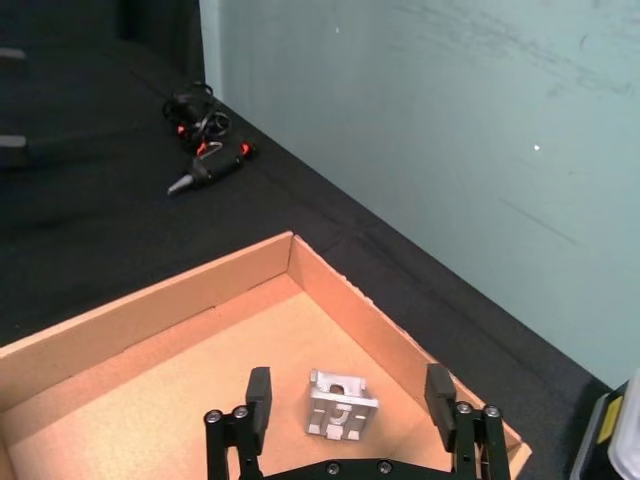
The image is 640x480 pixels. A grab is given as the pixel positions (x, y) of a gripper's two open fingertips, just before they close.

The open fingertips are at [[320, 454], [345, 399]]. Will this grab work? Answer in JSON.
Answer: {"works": true}

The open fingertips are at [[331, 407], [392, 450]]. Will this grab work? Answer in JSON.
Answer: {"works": false, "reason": "finger_hits_object"}

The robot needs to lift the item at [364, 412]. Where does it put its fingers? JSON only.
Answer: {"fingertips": [[267, 426], [396, 426]]}

